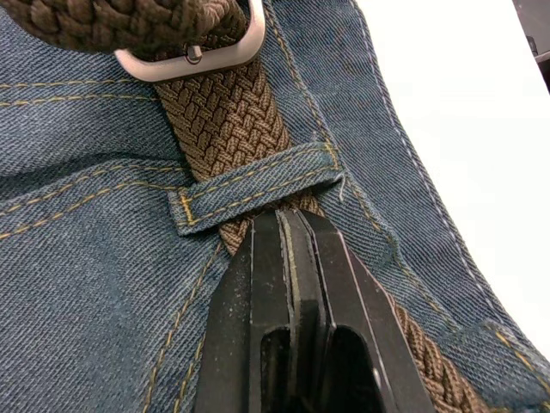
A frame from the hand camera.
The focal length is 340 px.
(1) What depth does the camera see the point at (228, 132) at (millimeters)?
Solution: 96
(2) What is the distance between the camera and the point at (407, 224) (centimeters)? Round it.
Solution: 10
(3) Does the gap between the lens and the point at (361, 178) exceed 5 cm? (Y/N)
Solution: Y
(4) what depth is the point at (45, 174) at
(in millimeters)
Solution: 89
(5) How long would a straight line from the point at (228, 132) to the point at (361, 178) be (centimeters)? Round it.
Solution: 4
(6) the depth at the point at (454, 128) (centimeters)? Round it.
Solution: 13
